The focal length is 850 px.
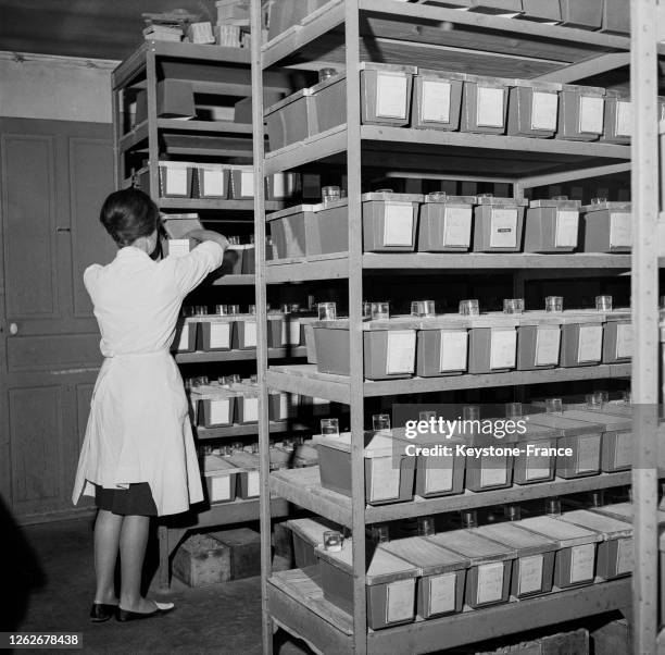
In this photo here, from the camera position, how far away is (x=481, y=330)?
10.2 feet

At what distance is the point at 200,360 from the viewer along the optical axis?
14.7ft

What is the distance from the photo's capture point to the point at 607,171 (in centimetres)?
377

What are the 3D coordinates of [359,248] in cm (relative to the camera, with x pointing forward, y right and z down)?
(280, 9, -26)

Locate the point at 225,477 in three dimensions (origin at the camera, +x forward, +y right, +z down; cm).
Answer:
(441, -56, 78)

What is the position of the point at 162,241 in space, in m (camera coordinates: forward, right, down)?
(4.36, -0.87, -0.44)

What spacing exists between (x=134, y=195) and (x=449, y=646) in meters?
2.33

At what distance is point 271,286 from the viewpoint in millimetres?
5484

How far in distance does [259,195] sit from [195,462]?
51.5 inches

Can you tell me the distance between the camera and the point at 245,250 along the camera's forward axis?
15.1 ft

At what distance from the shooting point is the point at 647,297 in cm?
233

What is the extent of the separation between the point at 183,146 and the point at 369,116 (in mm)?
2370

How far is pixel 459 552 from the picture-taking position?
316cm

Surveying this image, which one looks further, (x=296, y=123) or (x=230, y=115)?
(x=230, y=115)

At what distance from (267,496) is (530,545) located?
1048 mm

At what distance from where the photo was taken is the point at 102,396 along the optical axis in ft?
12.5

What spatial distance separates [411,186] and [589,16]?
1999 millimetres

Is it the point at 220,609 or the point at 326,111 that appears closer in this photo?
the point at 326,111

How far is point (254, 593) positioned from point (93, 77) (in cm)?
350

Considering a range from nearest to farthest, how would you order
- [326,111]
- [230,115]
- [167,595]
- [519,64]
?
1. [326,111]
2. [519,64]
3. [167,595]
4. [230,115]

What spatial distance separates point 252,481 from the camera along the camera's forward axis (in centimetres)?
448

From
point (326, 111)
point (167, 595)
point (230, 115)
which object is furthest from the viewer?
point (230, 115)

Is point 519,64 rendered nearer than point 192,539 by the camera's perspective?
Yes
